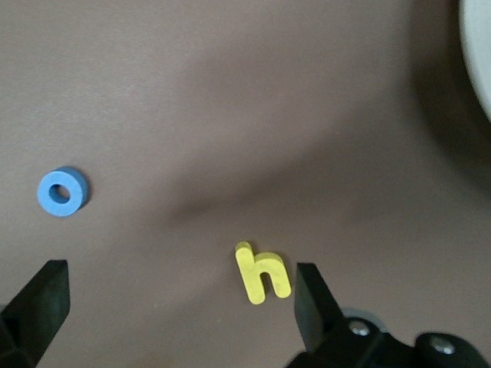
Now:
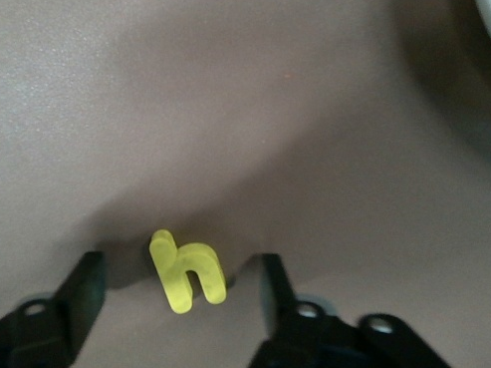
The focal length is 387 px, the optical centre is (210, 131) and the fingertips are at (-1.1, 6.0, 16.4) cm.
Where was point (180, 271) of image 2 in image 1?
[257, 272]
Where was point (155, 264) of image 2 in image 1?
[239, 266]
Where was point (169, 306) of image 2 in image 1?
[248, 299]
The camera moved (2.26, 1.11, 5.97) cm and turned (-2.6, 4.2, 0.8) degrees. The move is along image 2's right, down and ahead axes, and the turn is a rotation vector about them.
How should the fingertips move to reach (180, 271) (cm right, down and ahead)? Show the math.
In image 1: (257, 272)
Lens distortion: small
Without the rotation = (257, 272) rotated by (2.6, -4.2, -0.8) degrees = (230, 251)
Disparity in x = 230 - 180 = 50 px
Pixels from centre = 230 - 210 = 20 px
Depth = (focal length * move right - pixels from centre * move ahead) / disparity = (387 * 2.26 - 20 * 5.97) / 50 = (874.62 - 119.4) / 50 = 755.22 / 50 = 15.1 cm
Right of the camera = (x - centre x) * depth / focal length = (180 - 210) * 15.1 / 387 = -1.2 cm
Down from the camera = (y - centre y) * depth / focal length = (271 - 131) * 15.1 / 387 = 5.5 cm
Offset = (right, down, depth) - fingertips = (-1.2, 5.5, 15.1) - (-1.1, 6.0, 16.4) = (-0.1, -0.5, -1.3) cm
Between the fingers? yes
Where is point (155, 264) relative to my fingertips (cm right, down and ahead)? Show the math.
In image 1: (239, 266)
Lens distortion: small
Without the rotation = (239, 266) rotated by (2.6, -4.2, -0.8) degrees = (212, 246)
Disparity in x = 212 - 155 = 57 px
Pixels from centre = 212 - 210 = 2 px
Depth = (focal length * move right - pixels from centre * move ahead) / disparity = (387 * 2.26 - 2 * 5.97) / 57 = (874.62 - 11.94) / 57 = 862.68 / 57 = 15.1 cm
Right of the camera = (x - centre x) * depth / focal length = (155 - 210) * 15.1 / 387 = -2.1 cm
Down from the camera = (y - centre y) * depth / focal length = (264 - 131) * 15.1 / 387 = 5.2 cm
Offset = (right, down, depth) - fingertips = (-2.1, 5.2, 15.1) - (-1.1, 6.0, 16.4) = (-1.0, -0.8, -1.3) cm
Between the fingers? yes
